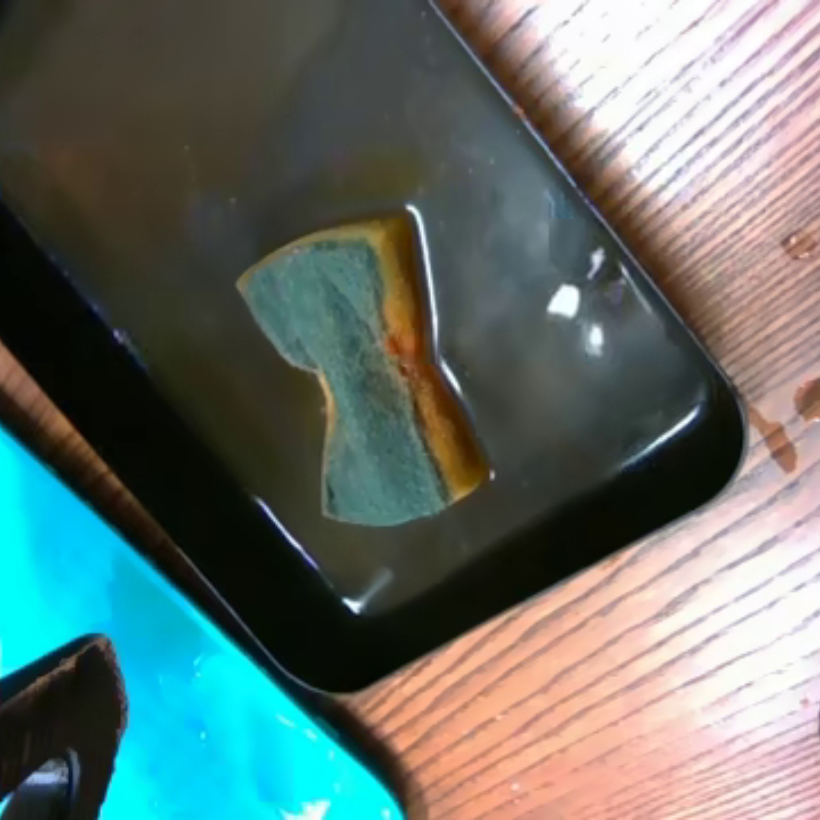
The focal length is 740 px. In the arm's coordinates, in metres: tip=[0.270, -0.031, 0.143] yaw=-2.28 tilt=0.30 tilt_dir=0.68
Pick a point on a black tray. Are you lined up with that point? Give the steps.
Black tray: pixel (103, 140)
Going straight down, the gripper lands at: (611, 352)
Gap right in the picture ≈ -0.179 m
Gap up in the picture ≈ 0.060 m
Picture right, in the arm's axes = (cos(yaw), sin(yaw)) = (cos(-2.28), sin(-2.28)) = (-0.651, -0.759)
Picture up, in the arm's axes = (-sin(yaw), cos(yaw)) = (0.759, -0.651)
Move = gap right × picture right + gap up × picture up = -0.179 × (-0.651, -0.759) + 0.060 × (0.759, -0.651) = (0.162, 0.097) m
Target = tip + move = (0.270, -0.031) + (0.162, 0.097) = (0.432, 0.066) m
Length of the move = √(0.162² + 0.097²) = 0.189 m
Lined up (within 0.02 m)? 0.189 ≥ 0.02, so no
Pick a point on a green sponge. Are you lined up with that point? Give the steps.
Green sponge: pixel (326, 292)
Going straight down, the gripper lands at: (611, 352)
Gap right in the picture ≈ -0.082 m
Gap up in the picture ≈ 0.018 m
Picture right, in the arm's axes = (cos(yaw), sin(yaw)) = (cos(-2.28), sin(-2.28)) = (-0.651, -0.759)
Picture up, in the arm's axes = (-sin(yaw), cos(yaw)) = (0.759, -0.651)
Move = gap right × picture right + gap up × picture up = -0.082 × (-0.651, -0.759) + 0.018 × (0.759, -0.651) = (0.067, 0.051) m
Target = tip + move = (0.270, -0.031) + (0.067, 0.051) = (0.337, 0.020) m
Length of the move = √(0.067² + 0.051²) = 0.084 m
Lined up (within 0.02 m)? 0.084 ≥ 0.02, so no
